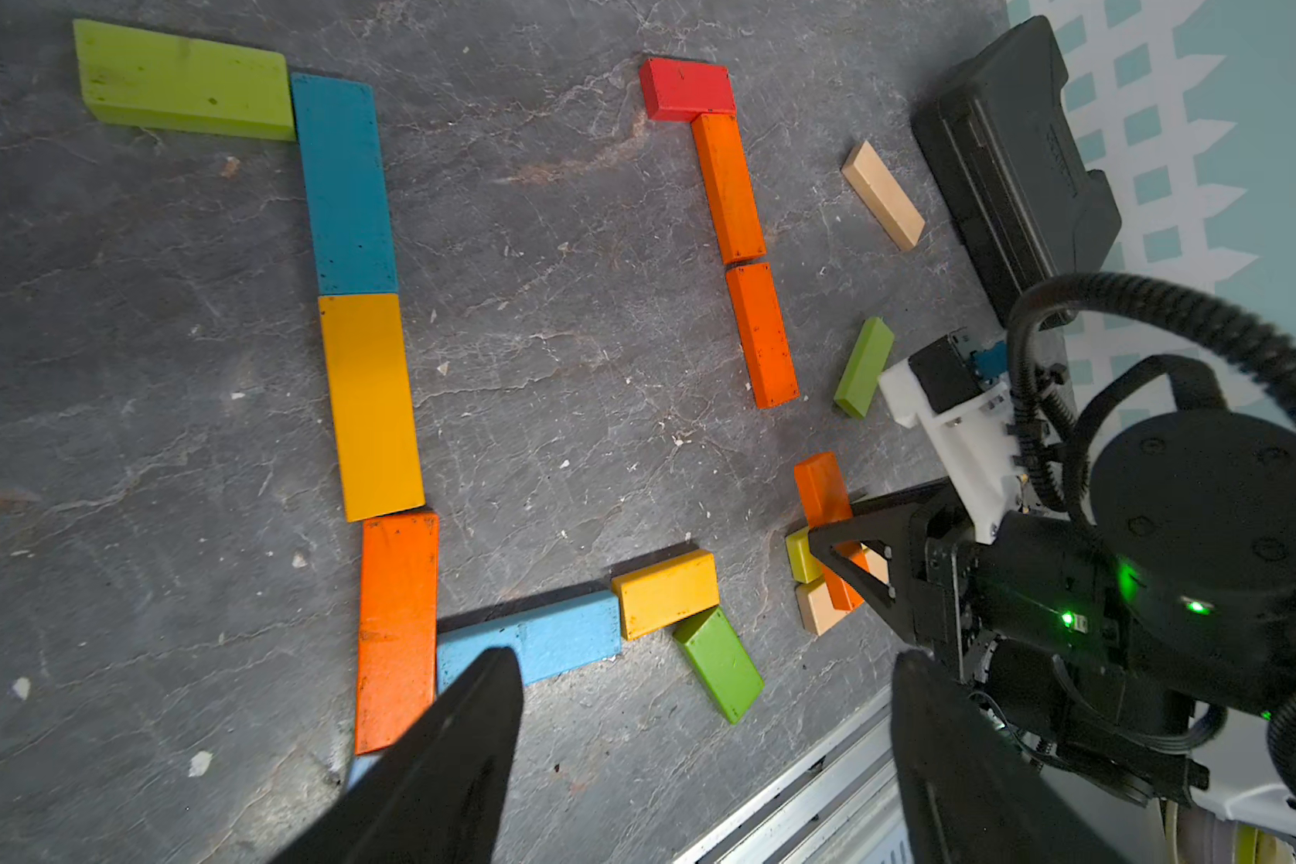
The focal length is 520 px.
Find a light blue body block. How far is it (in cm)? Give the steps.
Pixel: (331, 104)
Edges: (330, 78), (359, 294)
Span in the image = √((359 − 330)² + (294 − 78)²) = 218 px
Physical span ≈ 9.0 cm
Depth = focal length × physical span / span in the image = 520 × 9.0 / 218 = 21.5 cm
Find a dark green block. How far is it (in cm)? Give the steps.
Pixel: (707, 640)
Edges: (693, 615), (749, 705)
Span in the image = √((749 − 693)² + (705 − 615)²) = 106 px
Physical span ≈ 6.4 cm
Depth = focal length × physical span / span in the image = 520 × 6.4 / 106 = 31.4 cm
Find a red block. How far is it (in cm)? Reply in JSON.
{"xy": [687, 88], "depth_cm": 32.8}
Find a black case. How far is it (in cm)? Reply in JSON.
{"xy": [1032, 208], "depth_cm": 45.7}
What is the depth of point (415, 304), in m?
0.248
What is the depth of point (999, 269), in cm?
49.1
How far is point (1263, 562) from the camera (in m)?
0.147
